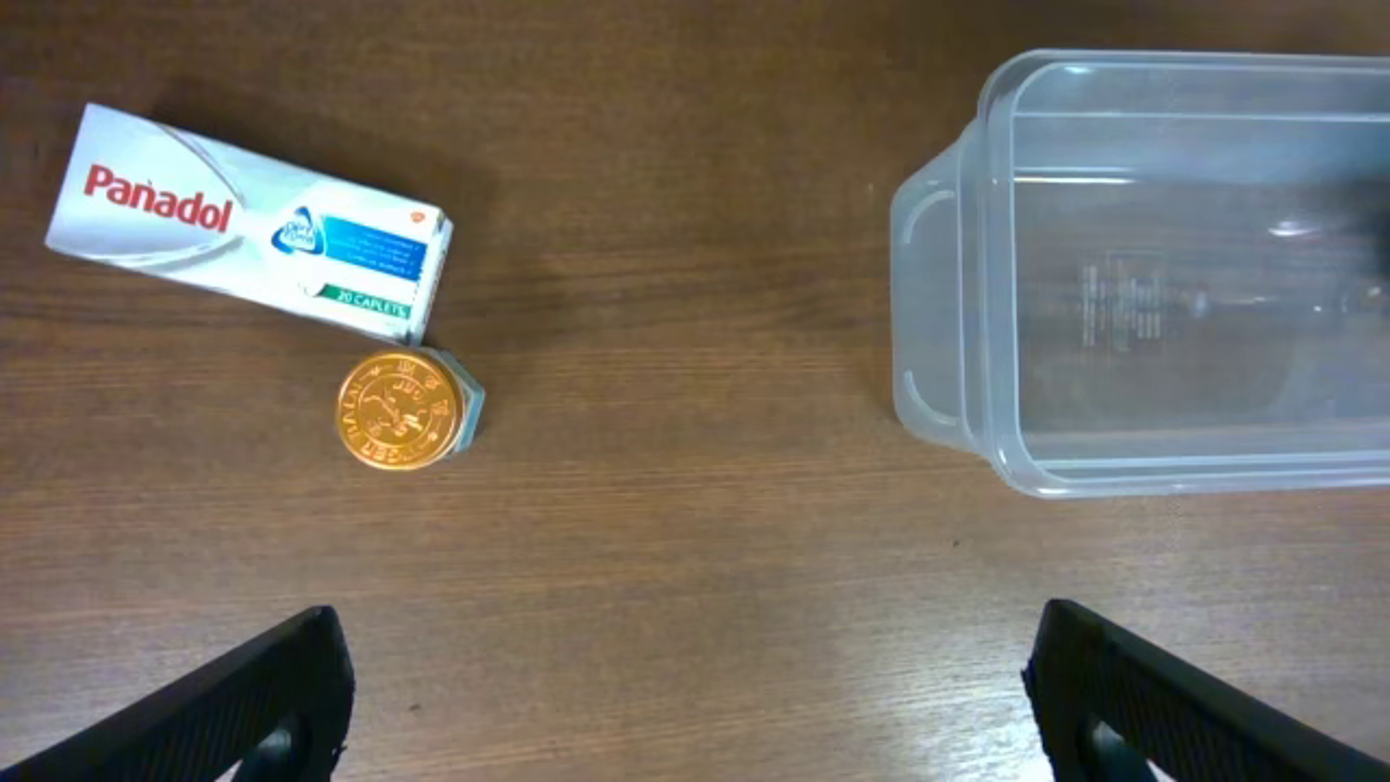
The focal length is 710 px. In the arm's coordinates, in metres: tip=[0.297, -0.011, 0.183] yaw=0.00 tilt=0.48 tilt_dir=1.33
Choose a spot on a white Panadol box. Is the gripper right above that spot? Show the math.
White Panadol box: pixel (185, 209)
Going straight down, the gripper lands at: (635, 479)
Gap right in the picture ~ -0.156 m
Gap up in the picture ~ 0.097 m
Picture right, in the arm's axes = (cos(yaw), sin(yaw)) = (cos(0.00), sin(0.00)) = (1.000, 0.000)
Picture up, in the arm's axes = (-sin(yaw), cos(yaw)) = (0.000, 1.000)
Move = gap right * picture right + gap up * picture up = -0.156 * (1.000, 0.000) + 0.097 * (0.000, 1.000) = (-0.156, 0.097) m
Target = tip + move = (0.297, -0.011) + (-0.156, 0.097) = (0.141, 0.086) m
Distance to move = sqrt((-0.156)**2 + 0.097**2) = 0.184 m
Lined up (within 0.02 m)? 0.184 >= 0.02, so no
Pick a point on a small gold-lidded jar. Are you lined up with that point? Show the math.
Small gold-lidded jar: pixel (407, 394)
Going straight down, the gripper lands at: (635, 479)
Gap right in the picture ~ -0.076 m
Gap up in the picture ~ 0.034 m
Picture right, in the arm's axes = (cos(yaw), sin(yaw)) = (cos(0.00), sin(0.00)) = (1.000, 0.000)
Picture up, in the arm's axes = (-sin(yaw), cos(yaw)) = (0.000, 1.000)
Move = gap right * picture right + gap up * picture up = -0.076 * (1.000, 0.000) + 0.034 * (0.000, 1.000) = (-0.076, 0.034) m
Target = tip + move = (0.297, -0.011) + (-0.076, 0.034) = (0.221, 0.023) m
Distance to move = sqrt((-0.076)**2 + 0.034**2) = 0.083 m
Lined up (within 0.02 m)? 0.083 >= 0.02, so no
